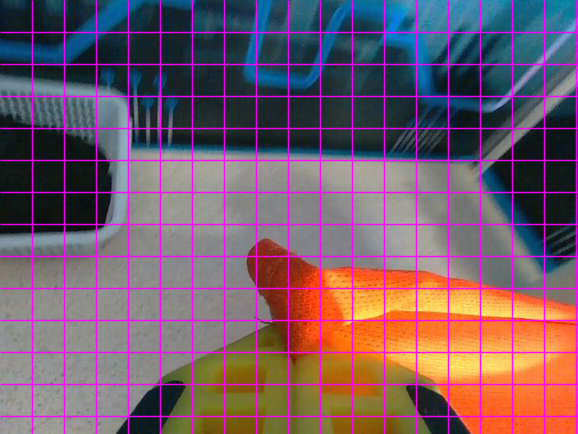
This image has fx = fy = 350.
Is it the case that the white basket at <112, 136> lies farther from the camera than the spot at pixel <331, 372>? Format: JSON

{"value": true}

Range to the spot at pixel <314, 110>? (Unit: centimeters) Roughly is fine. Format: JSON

{"value_cm": 67}

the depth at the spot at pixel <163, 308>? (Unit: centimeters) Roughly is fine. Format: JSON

{"value_cm": 47}

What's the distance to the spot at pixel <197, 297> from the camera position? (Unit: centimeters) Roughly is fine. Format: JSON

{"value_cm": 49}

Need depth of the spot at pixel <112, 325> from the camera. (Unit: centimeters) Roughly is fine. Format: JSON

{"value_cm": 44}

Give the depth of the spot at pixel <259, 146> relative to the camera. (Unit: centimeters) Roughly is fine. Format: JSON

{"value_cm": 71}

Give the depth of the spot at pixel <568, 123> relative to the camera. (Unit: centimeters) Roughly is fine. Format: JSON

{"value_cm": 74}

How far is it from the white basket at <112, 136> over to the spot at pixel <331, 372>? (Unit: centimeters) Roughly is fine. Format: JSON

{"value_cm": 55}

